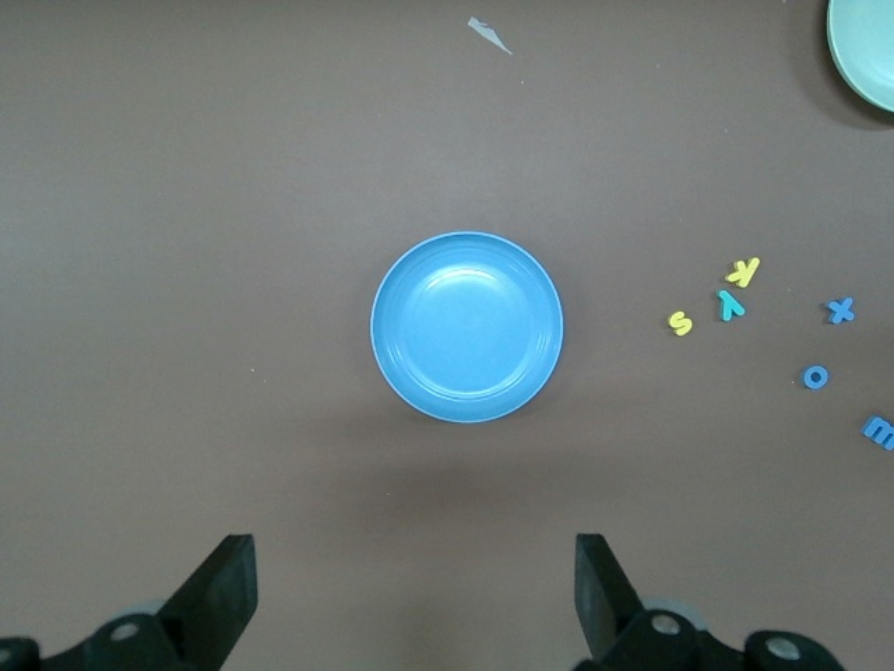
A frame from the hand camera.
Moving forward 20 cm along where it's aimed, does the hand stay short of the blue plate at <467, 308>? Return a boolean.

True

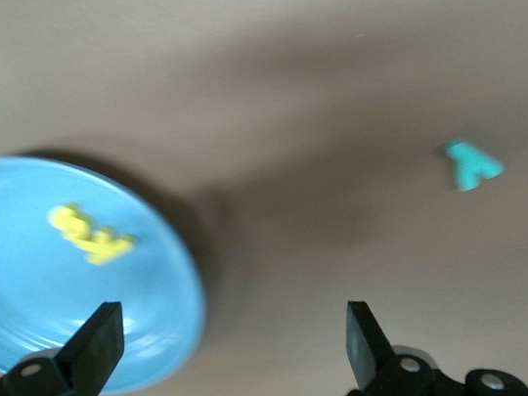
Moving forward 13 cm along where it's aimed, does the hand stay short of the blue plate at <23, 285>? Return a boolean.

False

